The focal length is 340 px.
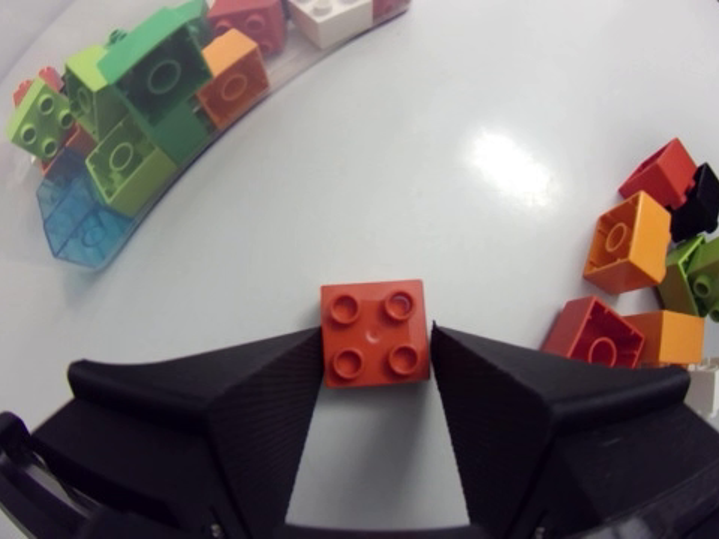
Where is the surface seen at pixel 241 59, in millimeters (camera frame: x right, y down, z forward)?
(-46, -79, 105)

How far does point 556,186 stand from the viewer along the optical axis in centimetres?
12.6

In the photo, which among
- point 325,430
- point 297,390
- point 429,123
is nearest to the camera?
point 297,390

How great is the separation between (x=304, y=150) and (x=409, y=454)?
0.411 ft

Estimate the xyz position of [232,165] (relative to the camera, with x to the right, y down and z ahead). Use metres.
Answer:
(-0.054, -0.043, 0.133)

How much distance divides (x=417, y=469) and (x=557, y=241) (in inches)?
4.13

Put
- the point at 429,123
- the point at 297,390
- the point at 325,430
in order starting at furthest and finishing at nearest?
1. the point at 429,123
2. the point at 325,430
3. the point at 297,390

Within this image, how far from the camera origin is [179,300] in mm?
123

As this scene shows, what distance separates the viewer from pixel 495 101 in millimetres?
136

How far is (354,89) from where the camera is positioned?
5.45 inches

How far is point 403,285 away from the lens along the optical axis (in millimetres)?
100

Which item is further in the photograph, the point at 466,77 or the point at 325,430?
the point at 466,77

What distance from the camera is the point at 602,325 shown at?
0.321ft

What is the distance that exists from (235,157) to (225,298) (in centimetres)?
6.0

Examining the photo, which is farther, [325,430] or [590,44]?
[590,44]

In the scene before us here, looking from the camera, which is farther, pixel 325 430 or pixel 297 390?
pixel 325 430

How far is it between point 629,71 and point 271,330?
25.9 cm

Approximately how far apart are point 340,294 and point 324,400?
1.72 inches

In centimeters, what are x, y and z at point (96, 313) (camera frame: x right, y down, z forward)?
(-12.3, 2.3, 12.3)

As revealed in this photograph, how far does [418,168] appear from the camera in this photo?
0.425 ft

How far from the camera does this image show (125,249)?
12.8cm

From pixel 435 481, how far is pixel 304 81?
179 millimetres

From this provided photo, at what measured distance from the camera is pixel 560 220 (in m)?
0.12
